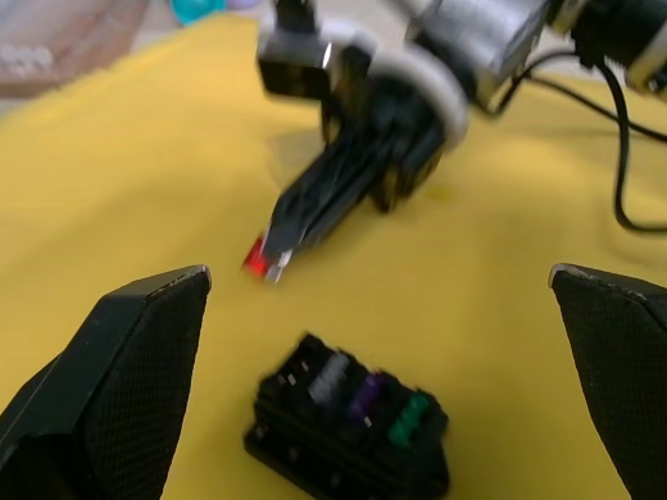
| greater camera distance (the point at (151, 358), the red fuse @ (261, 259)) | red fuse @ (261, 259) |
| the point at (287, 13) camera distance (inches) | 9.6 |
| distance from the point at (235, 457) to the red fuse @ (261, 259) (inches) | 3.6 |
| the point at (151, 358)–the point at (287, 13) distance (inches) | 8.5 |
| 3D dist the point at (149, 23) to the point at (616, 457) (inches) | 25.9 |
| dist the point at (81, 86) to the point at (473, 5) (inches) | 13.6 |
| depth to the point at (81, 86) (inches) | 17.1 |
